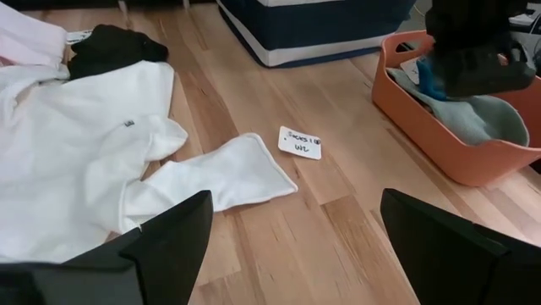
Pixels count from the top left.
**Question:** Along the gripper's forward direction, how far do the fingertips have left to the small paper tag located at 297,143?
**Answer:** About 7.8 in along the axis.

**Question:** Tell me whether the jaws would still fall short of the cloth located at 479,118 once pushed 10 in along their axis. Yes or no?
**Answer:** no

**Question:** What is the vertical displacement of the fabric located at 32,39 from the gripper axis in the end effector's frame?
**Answer:** Shift 2.8 in up to line up.

**Question:** How much more forward travel do the fingers need to be level with the orange bin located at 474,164?
**Answer:** 5.9 in more.

**Question:** Is my end effector aligned on the small paper tag located at 297,143 inside 0.85 in? Yes or no?
**Answer:** no

